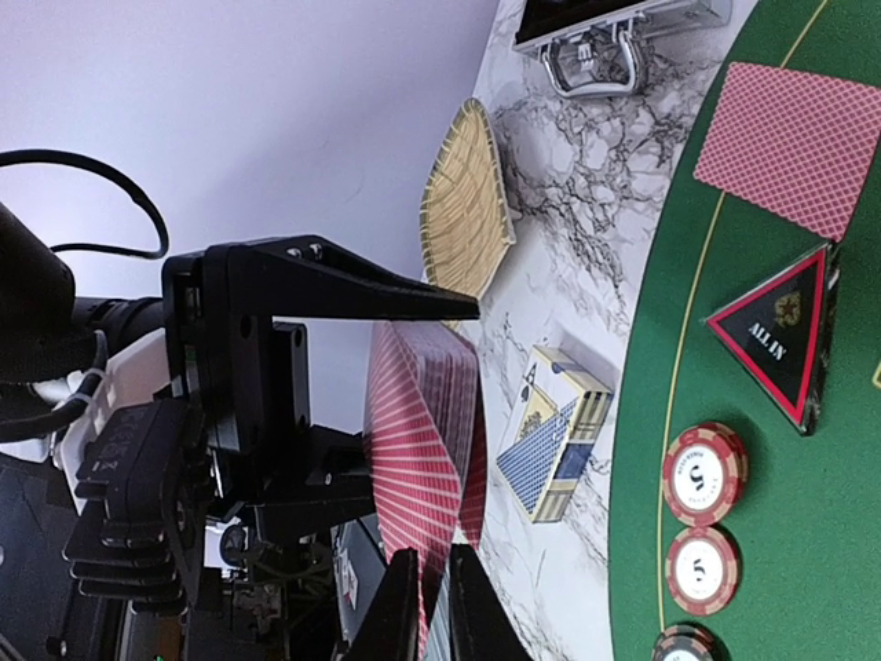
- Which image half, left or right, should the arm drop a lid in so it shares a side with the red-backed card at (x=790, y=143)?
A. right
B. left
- A
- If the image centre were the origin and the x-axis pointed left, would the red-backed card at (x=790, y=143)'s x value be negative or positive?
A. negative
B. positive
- A
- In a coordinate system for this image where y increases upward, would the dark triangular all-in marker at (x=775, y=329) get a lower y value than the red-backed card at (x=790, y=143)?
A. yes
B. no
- A
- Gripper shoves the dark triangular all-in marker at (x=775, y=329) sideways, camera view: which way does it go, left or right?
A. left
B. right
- B
